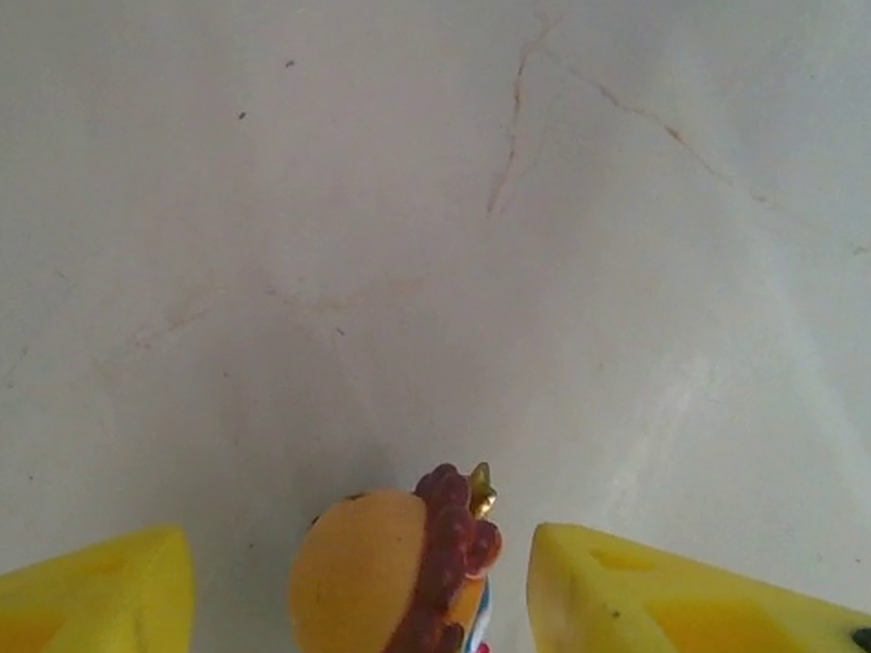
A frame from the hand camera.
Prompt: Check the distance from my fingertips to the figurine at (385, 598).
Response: It measures 0.7 centimetres.

